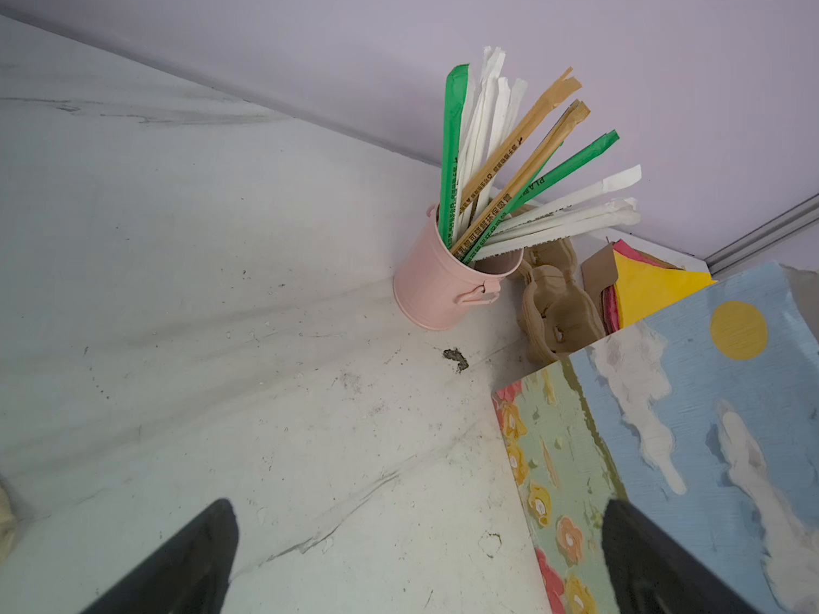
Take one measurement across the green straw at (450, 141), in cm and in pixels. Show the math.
True size ≈ 12.6 cm
Edges: (442, 240), (458, 65)
Apparent size = √((458 − 442)² + (240 − 65)²) = 176 px
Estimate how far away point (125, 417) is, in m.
0.273
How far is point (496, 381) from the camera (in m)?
0.419
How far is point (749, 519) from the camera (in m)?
0.199
